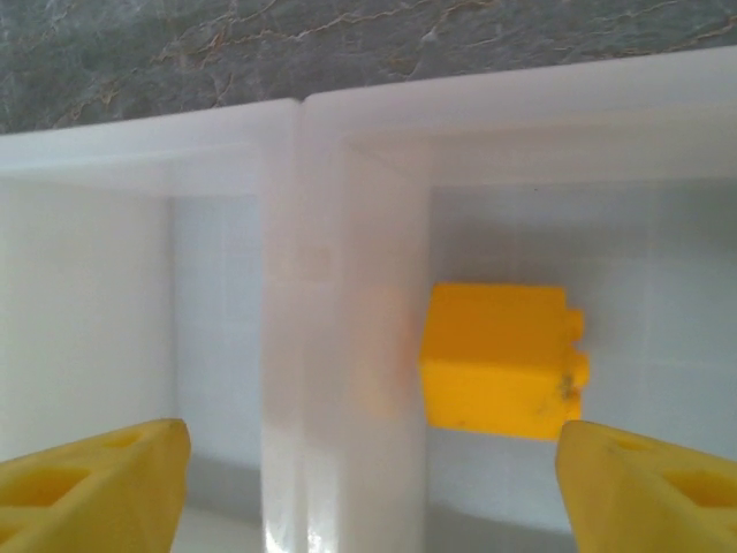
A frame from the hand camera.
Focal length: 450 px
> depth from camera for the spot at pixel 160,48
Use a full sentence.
The distance from the camera to the spot at pixel 160,48 is 20.5 centimeters.
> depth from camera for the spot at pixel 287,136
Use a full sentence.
The distance from the camera to the spot at pixel 287,136 is 9.5 centimeters.
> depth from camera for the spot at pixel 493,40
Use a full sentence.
The distance from the camera to the spot at pixel 493,40 is 15.4 centimeters.
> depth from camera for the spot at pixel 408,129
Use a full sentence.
The distance from the camera to the spot at pixel 408,129 is 8.5 centimeters.
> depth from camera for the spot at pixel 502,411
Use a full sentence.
The distance from the camera to the spot at pixel 502,411 is 12.1 centimeters.
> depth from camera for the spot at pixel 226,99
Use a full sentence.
The distance from the camera to the spot at pixel 226,99 is 19.4 centimeters.
